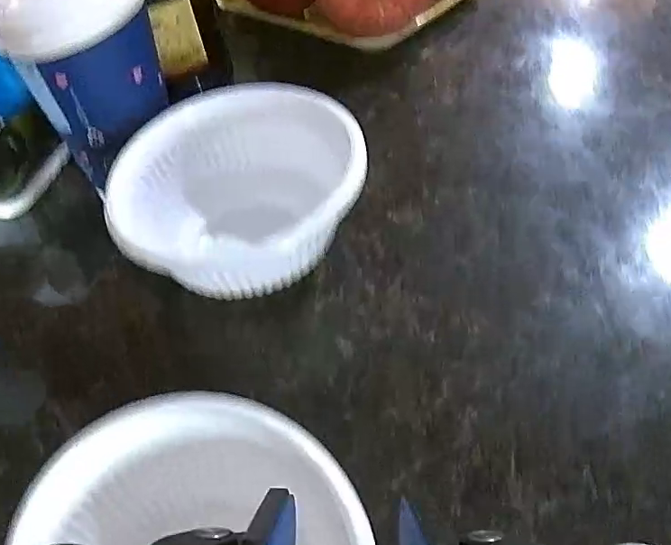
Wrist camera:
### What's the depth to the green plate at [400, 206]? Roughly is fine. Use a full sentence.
I don't see the green plate anywhere in the frame.

### Q: distance between point [168, 74] and point [520, 456]? Roughly is fine. Use a full sentence.
The distance from point [168, 74] to point [520, 456] is 33 cm.

### Where along the depth axis is point [295, 158], counting from the camera? Roughly is fine. Use a full sentence.
Point [295, 158] appears at a camera distance of 38 cm.

### Need to know if point [223, 504] is further from the camera than the ribbed bowl at [236, 191]. Answer yes or no.
No.

